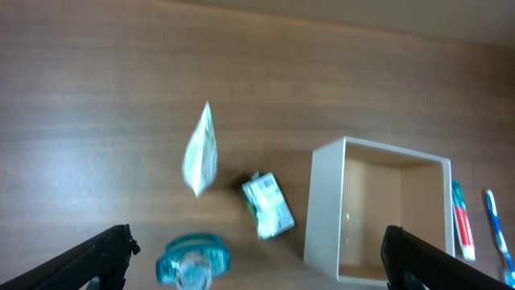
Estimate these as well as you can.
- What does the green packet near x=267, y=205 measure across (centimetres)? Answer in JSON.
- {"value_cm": 5}
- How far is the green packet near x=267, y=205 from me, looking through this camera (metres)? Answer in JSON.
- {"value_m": 0.39}
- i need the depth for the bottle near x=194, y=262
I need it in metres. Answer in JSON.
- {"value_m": 0.23}
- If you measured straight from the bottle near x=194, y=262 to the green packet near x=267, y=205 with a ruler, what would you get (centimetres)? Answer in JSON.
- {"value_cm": 18}
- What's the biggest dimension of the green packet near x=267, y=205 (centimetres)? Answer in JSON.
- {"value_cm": 9}
